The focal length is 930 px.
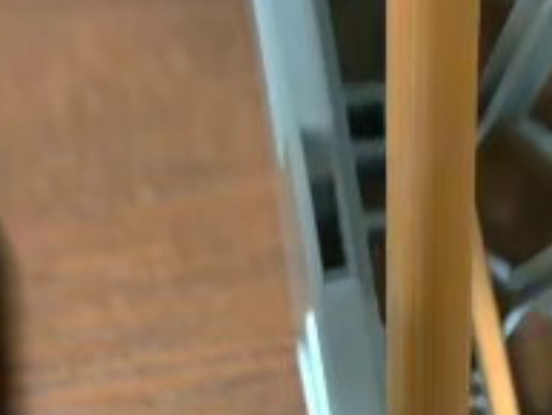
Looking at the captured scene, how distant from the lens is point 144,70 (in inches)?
11.27

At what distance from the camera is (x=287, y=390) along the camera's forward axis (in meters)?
0.263

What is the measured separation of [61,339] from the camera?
0.887ft

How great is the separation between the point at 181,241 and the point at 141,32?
64 mm

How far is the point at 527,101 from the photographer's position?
9.59 inches

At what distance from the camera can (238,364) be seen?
0.872 feet

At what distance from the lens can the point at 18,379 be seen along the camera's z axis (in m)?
0.269

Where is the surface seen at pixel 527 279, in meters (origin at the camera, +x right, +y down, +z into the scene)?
(0.064, 0.018, 0.231)

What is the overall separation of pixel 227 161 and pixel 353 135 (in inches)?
1.64

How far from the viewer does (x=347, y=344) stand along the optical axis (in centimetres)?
16.5

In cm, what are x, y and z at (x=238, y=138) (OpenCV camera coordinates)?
(-1.0, -2.0, 28.0)

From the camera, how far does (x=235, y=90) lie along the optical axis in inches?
11.15

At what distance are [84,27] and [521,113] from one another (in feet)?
0.430

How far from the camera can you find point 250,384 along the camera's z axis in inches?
10.40

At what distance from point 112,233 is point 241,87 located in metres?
0.057

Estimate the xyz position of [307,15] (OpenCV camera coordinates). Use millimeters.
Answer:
(7, -36, 179)

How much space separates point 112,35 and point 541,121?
0.129 m

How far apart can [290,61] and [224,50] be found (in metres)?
0.112
